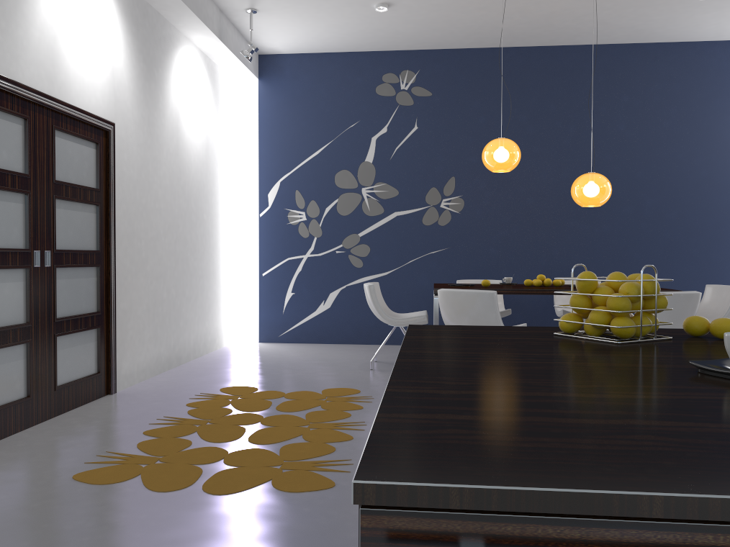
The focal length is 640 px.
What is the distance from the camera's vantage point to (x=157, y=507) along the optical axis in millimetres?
2653

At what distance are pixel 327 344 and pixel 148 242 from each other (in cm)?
286

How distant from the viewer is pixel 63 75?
13.7 feet

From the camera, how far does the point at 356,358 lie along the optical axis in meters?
6.60

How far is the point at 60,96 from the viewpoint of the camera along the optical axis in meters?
4.16

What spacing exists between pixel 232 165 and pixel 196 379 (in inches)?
126

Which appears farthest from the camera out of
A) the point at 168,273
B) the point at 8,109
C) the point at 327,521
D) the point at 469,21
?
the point at 469,21

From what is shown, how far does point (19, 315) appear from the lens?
3806 millimetres

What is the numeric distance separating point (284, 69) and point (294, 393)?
4419mm

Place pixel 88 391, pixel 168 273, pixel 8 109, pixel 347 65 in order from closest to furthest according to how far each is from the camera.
pixel 8 109 → pixel 88 391 → pixel 168 273 → pixel 347 65

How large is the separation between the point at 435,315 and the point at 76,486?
329 cm

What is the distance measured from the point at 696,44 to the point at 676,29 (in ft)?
1.85

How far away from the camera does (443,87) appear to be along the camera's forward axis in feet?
24.6

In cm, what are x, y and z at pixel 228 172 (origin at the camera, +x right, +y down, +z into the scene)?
(-162, -120, 757)

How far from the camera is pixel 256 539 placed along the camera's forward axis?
236cm

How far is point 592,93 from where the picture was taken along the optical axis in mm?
7334

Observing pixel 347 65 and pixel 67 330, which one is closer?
pixel 67 330

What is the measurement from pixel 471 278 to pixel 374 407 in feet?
11.2

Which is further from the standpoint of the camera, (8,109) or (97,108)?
(97,108)

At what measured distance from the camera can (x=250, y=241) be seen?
810cm

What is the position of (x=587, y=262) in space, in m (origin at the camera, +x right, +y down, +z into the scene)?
(2.58, -0.13, 7.38)

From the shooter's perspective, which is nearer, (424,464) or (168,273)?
(424,464)

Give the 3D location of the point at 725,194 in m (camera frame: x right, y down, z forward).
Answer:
(4.07, -0.89, 7.20)
